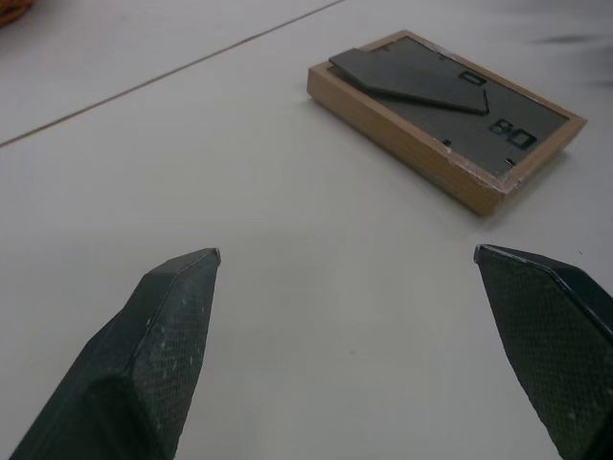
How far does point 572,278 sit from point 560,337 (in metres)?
0.01

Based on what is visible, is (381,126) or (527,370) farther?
(381,126)

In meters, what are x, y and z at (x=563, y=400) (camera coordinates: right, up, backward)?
(0.047, -0.031, -0.069)

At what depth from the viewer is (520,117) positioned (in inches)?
10.54

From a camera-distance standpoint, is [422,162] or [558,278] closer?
[558,278]

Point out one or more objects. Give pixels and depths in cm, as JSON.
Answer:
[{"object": "fold-out stand", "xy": [407, 79], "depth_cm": 27.7}]

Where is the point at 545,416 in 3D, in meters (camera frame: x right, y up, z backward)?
(0.047, -0.036, -0.073)

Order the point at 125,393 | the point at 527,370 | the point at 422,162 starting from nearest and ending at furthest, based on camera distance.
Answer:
the point at 125,393 < the point at 527,370 < the point at 422,162

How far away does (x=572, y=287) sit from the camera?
0.07 metres

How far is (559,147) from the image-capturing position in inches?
9.85

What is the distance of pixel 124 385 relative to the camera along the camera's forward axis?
56 mm

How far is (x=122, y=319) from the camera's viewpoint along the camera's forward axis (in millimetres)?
64

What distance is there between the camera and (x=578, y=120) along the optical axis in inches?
10.56

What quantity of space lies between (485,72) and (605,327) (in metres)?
0.29

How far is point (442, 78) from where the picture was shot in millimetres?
291

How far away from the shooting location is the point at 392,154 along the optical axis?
0.850ft

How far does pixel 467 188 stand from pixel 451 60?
0.14 m
